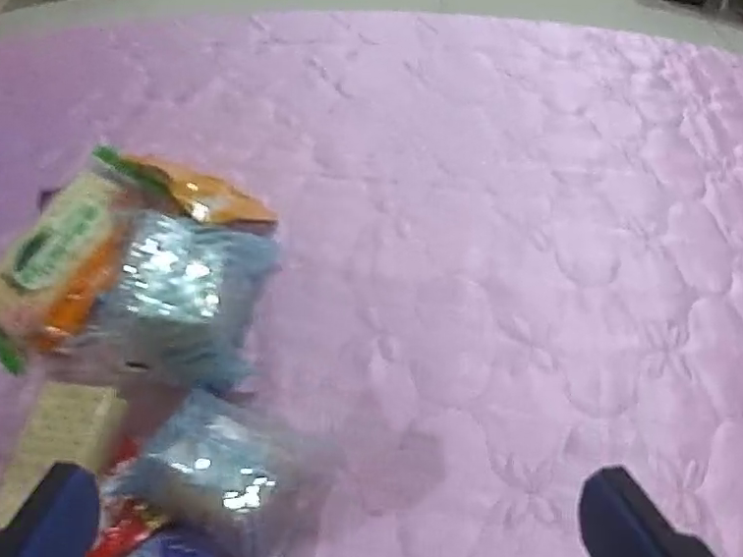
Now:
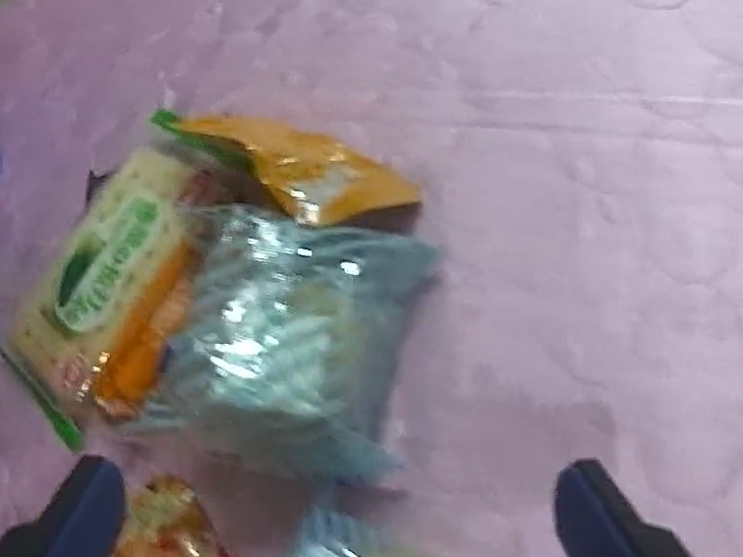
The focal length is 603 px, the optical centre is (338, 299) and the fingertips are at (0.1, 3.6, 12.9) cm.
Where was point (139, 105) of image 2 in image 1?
[82, 144]
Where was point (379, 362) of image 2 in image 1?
[239, 312]
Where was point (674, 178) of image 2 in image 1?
[458, 214]
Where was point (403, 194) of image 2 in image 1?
[265, 215]
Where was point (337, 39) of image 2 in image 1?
[231, 113]
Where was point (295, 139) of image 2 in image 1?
[196, 176]
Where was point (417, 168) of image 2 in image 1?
[276, 201]
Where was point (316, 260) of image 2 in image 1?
[204, 247]
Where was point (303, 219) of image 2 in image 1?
[198, 219]
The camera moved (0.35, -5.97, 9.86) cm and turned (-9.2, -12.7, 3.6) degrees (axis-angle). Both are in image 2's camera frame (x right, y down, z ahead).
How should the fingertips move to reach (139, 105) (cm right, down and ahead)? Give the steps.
Match in image 1: (82, 144)
Lens distortion: too large to triangulate
Estimated depth ≈ 30.1 cm
Right of the camera ≈ -10.7 cm
Down from the camera ≈ -10.5 cm
Offset = (right, down, depth) - fingertips = (-10.7, -10.5, 30.1) - (0.1, 3.6, 12.9) = (-10.8, -14.1, 17.2) cm
Between the fingers? no
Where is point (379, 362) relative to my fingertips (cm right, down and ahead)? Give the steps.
Match in image 1: (239, 312)
Lens distortion: small
Corrected for the turn = (239, 312) rotated by (9.2, 12.7, -3.6) degrees = (371, 217)
Disparity in y = 217 - 362 = -145 px
Pixels from centre = 217 - 299 = -82 px
Depth = (focal length * move down - pixels from centre * move ahead) / disparity = (603 * (-5.97) - (-82) * 9.86) / (-145) = (-3599.91 - (-808.52)) / (-145) = -2791.39 / (-145) = 19.3 cm
Right of the camera = (x - centre x) * depth / focal length = (379 - 338) * 19.3 / 603 = 1.3 cm
Down from the camera = (y - centre y) * depth / focal length = (362 - 299) * 19.3 / 603 = 2.0 cm
Offset = (right, down, depth) - fingertips = (1.3, 2.0, 19.3) - (0.1, 3.6, 12.9) = (1.2, -1.6, 6.4) cm
Between the fingers? no
